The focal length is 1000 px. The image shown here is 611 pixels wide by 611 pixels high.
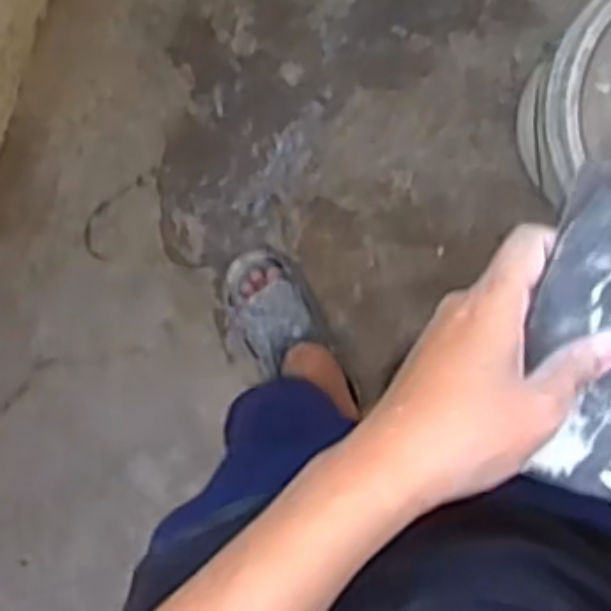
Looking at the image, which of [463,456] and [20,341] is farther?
[20,341]

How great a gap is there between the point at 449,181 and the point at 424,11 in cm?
23.5

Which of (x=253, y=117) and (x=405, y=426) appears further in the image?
(x=253, y=117)

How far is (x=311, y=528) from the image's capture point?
403 millimetres

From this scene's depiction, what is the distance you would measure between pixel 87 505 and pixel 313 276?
0.47 metres

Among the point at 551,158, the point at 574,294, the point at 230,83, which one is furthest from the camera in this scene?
the point at 230,83

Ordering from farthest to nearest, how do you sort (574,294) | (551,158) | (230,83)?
(230,83) → (551,158) → (574,294)

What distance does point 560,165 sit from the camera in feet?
3.38

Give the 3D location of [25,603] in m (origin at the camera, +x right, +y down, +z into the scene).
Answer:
(-0.406, 0.434, 1.506)

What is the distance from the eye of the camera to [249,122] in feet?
4.57

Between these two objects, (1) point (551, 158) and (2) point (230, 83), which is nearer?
(1) point (551, 158)

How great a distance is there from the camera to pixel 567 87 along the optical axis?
39.28 inches

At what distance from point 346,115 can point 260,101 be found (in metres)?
0.12

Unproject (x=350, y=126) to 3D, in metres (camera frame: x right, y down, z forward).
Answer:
(0.063, -0.248, 1.389)

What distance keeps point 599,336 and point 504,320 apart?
0.202ft

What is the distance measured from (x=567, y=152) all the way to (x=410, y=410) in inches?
26.11

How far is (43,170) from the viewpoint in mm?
1390

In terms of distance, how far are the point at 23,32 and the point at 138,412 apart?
537 mm

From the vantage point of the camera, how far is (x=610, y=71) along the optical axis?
100.3 cm

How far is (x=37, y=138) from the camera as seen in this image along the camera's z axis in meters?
1.38

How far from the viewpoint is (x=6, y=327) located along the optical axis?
144.8 cm

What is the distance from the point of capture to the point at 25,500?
4.893 ft

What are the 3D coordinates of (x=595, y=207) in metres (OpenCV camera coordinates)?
(0.133, -0.045, 0.453)
